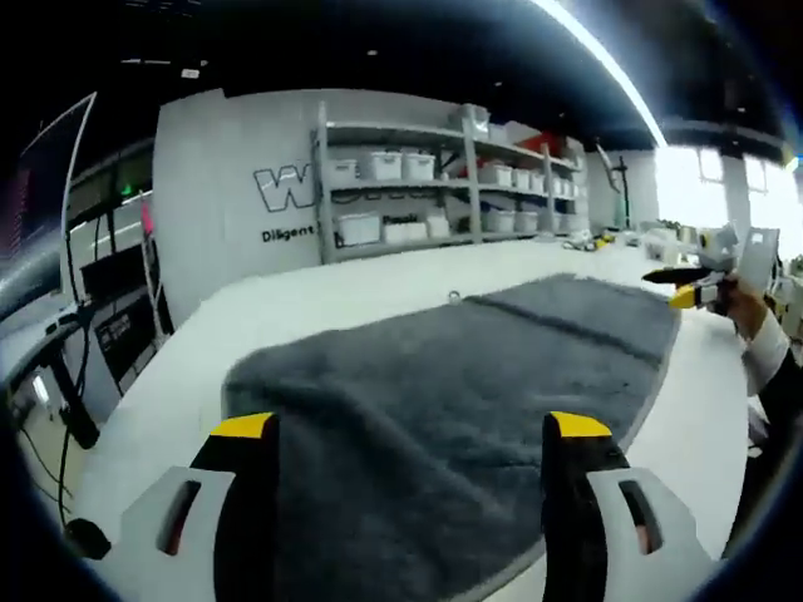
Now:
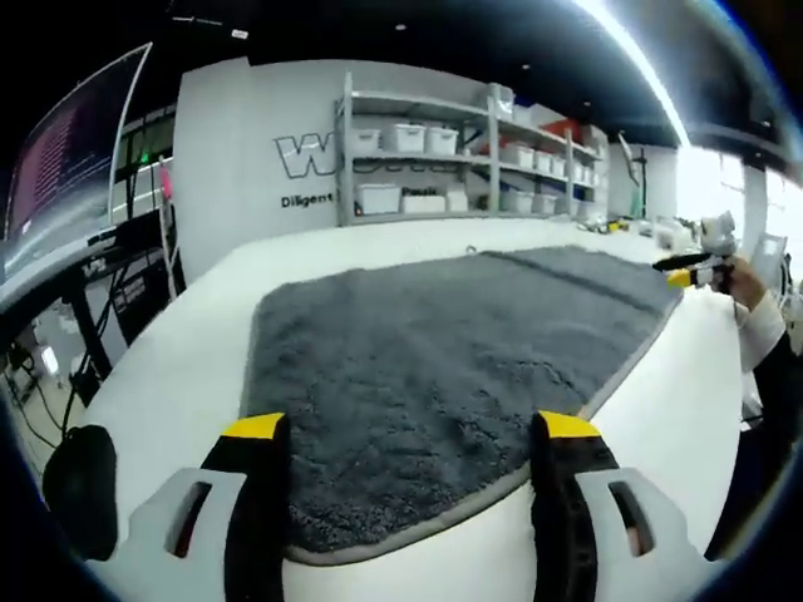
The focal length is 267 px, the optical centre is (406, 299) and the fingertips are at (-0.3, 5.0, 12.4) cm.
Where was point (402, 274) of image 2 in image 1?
[379, 334]
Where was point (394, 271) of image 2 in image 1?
[371, 331]
